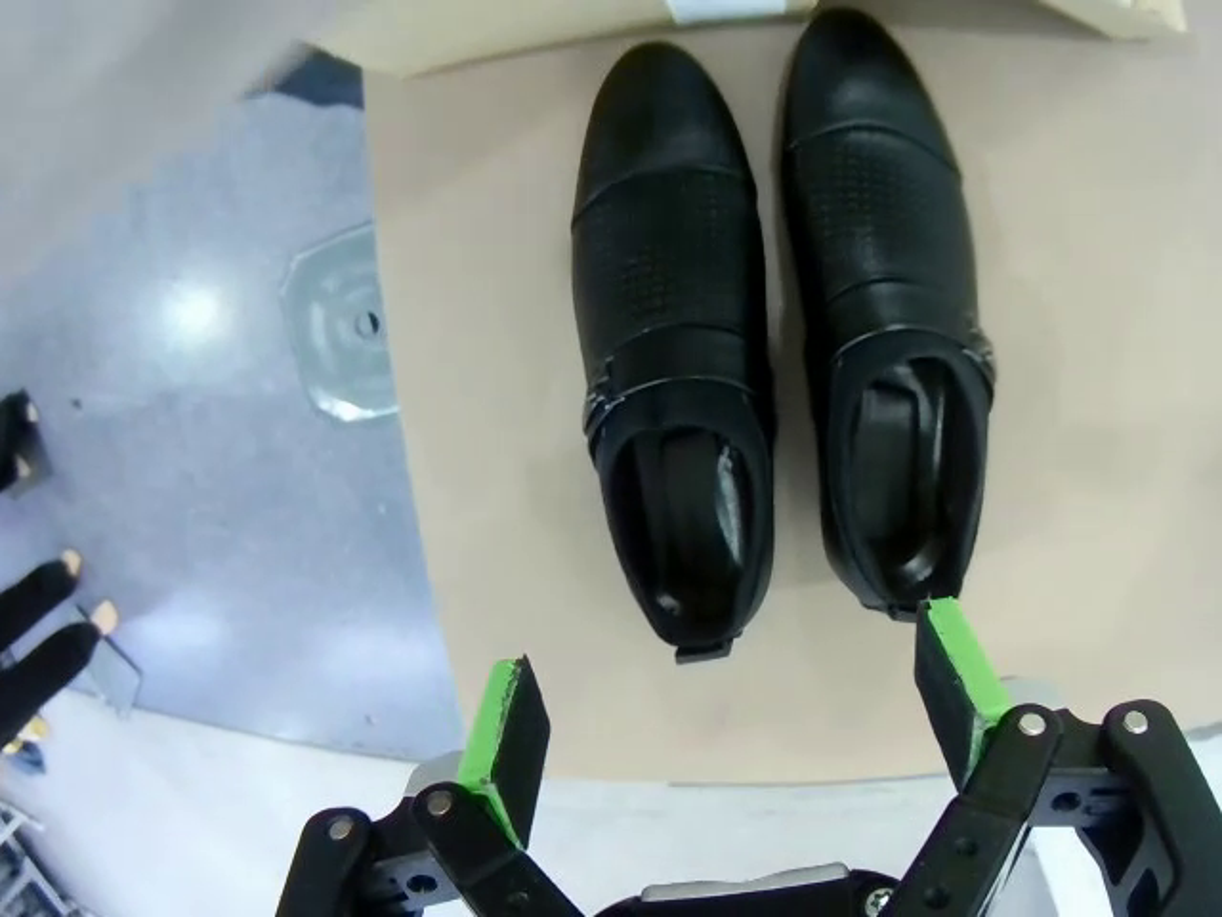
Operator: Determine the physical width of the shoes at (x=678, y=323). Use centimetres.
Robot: I'd estimate 7.8 cm.
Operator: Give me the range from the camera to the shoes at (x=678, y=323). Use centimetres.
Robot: That's 26.2 cm.
